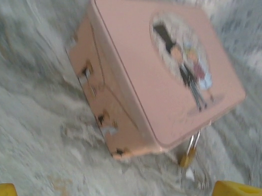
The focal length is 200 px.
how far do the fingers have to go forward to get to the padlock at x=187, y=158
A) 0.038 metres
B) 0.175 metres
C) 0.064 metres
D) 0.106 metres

B) 0.175 metres

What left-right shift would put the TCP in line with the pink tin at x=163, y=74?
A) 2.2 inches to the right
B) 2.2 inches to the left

A) 2.2 inches to the right

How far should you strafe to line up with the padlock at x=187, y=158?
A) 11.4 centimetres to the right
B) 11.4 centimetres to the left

A) 11.4 centimetres to the right

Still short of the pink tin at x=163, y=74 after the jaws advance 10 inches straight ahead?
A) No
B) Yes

A) No

